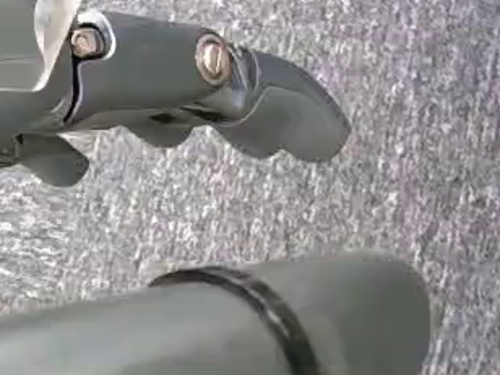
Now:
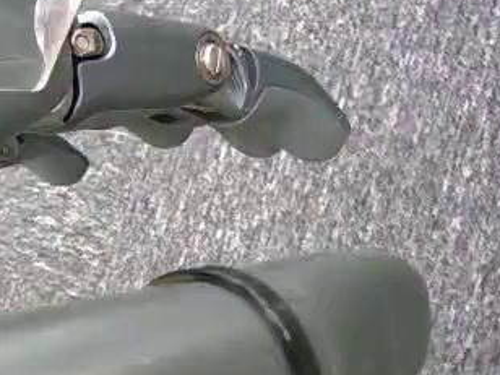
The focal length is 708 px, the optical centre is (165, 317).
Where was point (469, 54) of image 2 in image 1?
[394, 39]
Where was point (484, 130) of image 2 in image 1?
[412, 109]
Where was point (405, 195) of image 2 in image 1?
[343, 175]
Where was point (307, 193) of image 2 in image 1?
[252, 181]
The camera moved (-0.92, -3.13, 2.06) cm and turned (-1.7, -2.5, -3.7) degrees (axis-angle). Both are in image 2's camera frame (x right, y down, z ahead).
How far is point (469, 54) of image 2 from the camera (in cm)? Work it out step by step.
Match in image 1: (394, 39)
Lens distortion: small
Corrected for the turn = (394, 39) rotated by (1.7, 2.5, 3.7) degrees = (450, 27)
Parallax in y = 27 − 54 = -27 px
Pixels from centre = 27 − 317 = -290 px
Depth = (focal length × move down − pixels from centre × move ahead) / parallax = (708 × (-3.13) − (-290) × 2.06) / (-27) = (-2216.04 − (-597.4)) / (-27) = -1618.64 / (-27) = 59.9 cm
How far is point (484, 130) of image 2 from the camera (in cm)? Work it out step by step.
Match in image 1: (412, 109)
Lens distortion: small
Corrected for the turn = (412, 109) rotated by (1.7, 2.5, 3.7) degrees = (464, 100)
Parallax in y = 100 − 130 = -30 px
Pixels from centre = 100 − 317 = -217 px
Depth = (focal length × move down − pixels from centre × move ahead) / parallax = (708 × (-3.13) − (-217) × 2.06) / (-30) = (-2216.04 − (-447.02)) / (-30) = -1769.02 / (-30) = 59.0 cm
